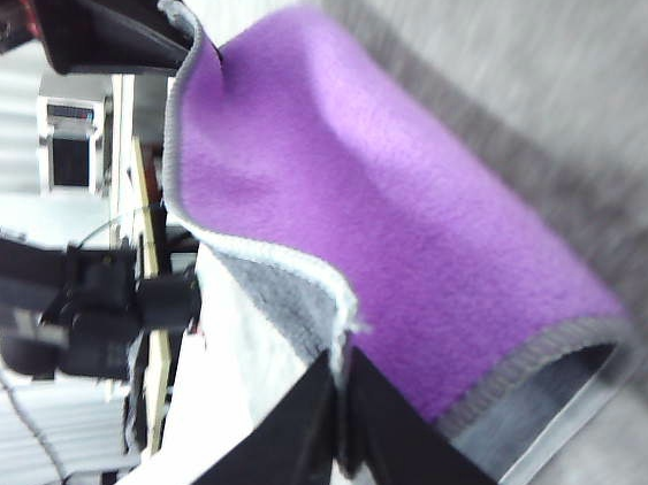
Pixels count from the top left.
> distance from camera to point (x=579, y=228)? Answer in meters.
about 0.126m
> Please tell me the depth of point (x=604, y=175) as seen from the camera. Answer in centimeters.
about 12.0cm
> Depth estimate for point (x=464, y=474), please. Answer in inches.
about 2.9in
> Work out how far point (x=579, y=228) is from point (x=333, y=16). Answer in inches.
about 7.1in
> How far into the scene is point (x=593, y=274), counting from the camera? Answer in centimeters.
about 12.3cm
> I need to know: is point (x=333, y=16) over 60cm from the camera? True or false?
false
